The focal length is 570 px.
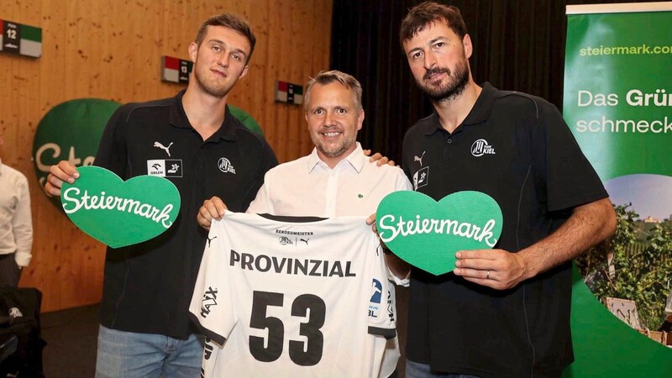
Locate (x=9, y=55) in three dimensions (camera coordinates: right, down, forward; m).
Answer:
(-2.79, -1.15, 4.86)

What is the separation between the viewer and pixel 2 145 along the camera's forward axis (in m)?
4.84

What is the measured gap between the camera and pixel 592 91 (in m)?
3.07

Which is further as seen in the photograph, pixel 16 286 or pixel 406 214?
pixel 16 286

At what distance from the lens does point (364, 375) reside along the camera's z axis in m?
1.90

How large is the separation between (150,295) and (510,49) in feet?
21.0

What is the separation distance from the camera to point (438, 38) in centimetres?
190

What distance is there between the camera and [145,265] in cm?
210

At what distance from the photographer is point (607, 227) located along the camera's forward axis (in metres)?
1.70

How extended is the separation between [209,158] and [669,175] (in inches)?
92.4

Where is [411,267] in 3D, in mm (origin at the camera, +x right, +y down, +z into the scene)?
(263, 275, 1989)

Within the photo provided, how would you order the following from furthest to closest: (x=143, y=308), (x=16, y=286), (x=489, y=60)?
(x=489, y=60) → (x=16, y=286) → (x=143, y=308)

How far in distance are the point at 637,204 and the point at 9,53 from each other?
16.1 ft

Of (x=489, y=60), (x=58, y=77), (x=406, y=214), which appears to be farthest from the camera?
(x=489, y=60)

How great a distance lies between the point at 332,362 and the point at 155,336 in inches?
25.6

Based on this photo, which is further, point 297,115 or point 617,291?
point 297,115

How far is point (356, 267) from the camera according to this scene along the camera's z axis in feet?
6.44

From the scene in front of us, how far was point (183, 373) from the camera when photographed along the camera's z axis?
2125 millimetres

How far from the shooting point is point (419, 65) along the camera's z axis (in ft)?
6.33

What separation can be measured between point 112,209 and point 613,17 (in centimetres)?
267

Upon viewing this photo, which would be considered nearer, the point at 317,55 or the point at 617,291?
the point at 617,291

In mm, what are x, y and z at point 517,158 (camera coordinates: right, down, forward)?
(568, -96, 1772)

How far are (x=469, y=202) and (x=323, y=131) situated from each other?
70 centimetres
